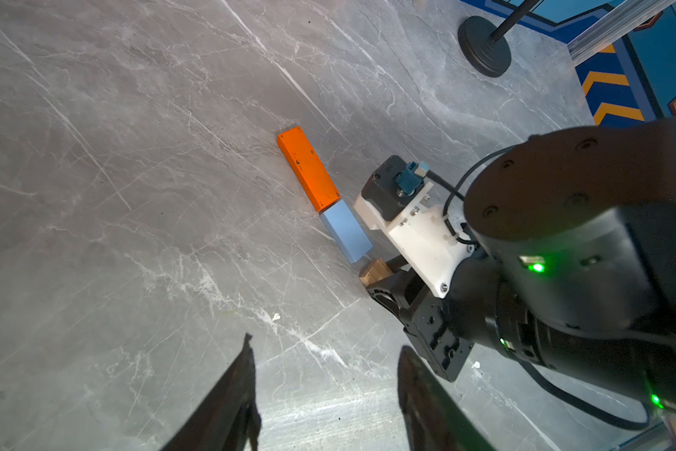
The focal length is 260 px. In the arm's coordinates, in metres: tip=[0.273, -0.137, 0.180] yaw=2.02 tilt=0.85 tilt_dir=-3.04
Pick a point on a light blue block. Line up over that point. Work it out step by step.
Light blue block: at (338, 219)
Spot straight below the gripper: (264, 327)
Gap right in the image ≈ 0.069 m
Gap up in the image ≈ 0.100 m
Image right, in the arm's axes = (cos(yaw), sin(yaw)) = (cos(2.02), sin(2.02)) = (-0.434, 0.901)
Image up, in the arm's axes = (-sin(yaw), cos(yaw)) = (-0.901, -0.434)
Move = gap right × image right + gap up × image up = 0.069 × (-0.434, 0.901) + 0.100 × (-0.901, -0.434) = (-0.120, 0.019) m
New position = tip + move = (0.273, -0.137) + (-0.120, 0.019) = (0.153, -0.118) m
Length of the move = √((-0.120)² + 0.019²) = 0.121 m
Lined up before moving (within 0.02 m)? 0.121 ≥ 0.02, so no
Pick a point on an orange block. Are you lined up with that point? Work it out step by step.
Orange block: at (320, 188)
Spot straight below the gripper: (264, 327)
Gap right in the image ≈ 0.048 m
Gap up in the image ≈ 0.130 m
Image right, in the arm's axes = (cos(yaw), sin(yaw)) = (cos(2.02), sin(2.02)) = (-0.434, 0.901)
Image up, in the arm's axes = (-sin(yaw), cos(yaw)) = (-0.901, -0.434)
Move = gap right × image right + gap up × image up = 0.048 × (-0.434, 0.901) + 0.130 × (-0.901, -0.434) = (-0.138, -0.013) m
New position = tip + move = (0.273, -0.137) + (-0.138, -0.013) = (0.135, -0.150) m
Length of the move = √((-0.138)² + (-0.013)²) = 0.139 m
Lined up (within 0.02 m)? 0.139 ≥ 0.02, so no
